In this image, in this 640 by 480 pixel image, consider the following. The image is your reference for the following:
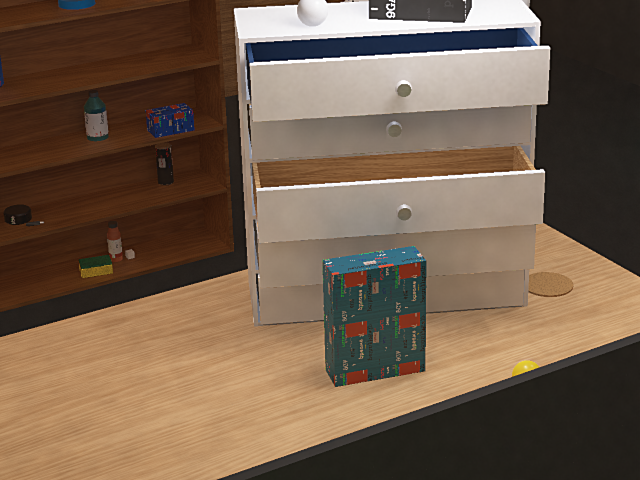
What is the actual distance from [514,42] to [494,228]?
1.107ft

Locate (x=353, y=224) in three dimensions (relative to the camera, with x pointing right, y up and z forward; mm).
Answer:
(58, 27, 2372)

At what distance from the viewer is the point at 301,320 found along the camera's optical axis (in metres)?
2.568

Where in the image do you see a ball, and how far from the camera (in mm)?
[312,12], 2353 mm

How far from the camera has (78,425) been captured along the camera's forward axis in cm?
228.6

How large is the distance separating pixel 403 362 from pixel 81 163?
2.234 meters

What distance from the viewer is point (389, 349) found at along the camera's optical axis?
2.372m

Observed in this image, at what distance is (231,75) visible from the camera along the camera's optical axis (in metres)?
5.898

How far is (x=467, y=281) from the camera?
257.0 centimetres

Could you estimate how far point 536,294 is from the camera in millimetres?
2658

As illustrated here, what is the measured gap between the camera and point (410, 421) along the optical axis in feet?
6.224

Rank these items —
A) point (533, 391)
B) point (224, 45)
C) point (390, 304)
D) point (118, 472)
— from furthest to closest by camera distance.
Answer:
point (224, 45)
point (390, 304)
point (118, 472)
point (533, 391)

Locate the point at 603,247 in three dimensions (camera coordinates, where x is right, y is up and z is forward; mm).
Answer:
(931, -25, 4498)

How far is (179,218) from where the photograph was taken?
4636 millimetres

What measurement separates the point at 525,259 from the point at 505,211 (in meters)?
0.137

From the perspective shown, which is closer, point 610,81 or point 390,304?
point 390,304

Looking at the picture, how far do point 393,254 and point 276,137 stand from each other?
295mm

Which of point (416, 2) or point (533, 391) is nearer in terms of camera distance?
point (533, 391)
